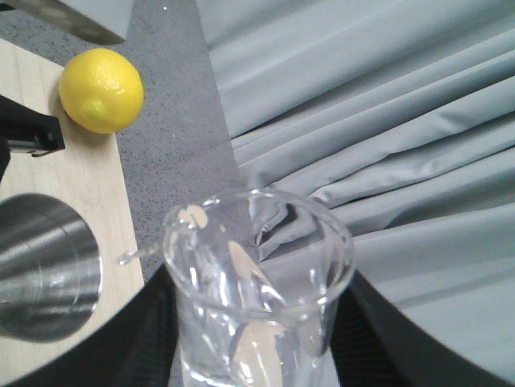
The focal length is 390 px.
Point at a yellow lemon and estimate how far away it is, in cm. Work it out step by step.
Pixel: (100, 85)
Edge pixels: (83, 53), (120, 128)
Apparent size = √((120 - 83)² + (128 - 53)²) = 84 px
Physical size ≈ 6.5 cm
Distance = focal length · physical size / apparent size = 390 · 6.5 / 84 = 30.2 cm
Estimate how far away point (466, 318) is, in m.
0.578
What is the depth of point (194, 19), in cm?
76.0
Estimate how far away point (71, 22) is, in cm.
12.9
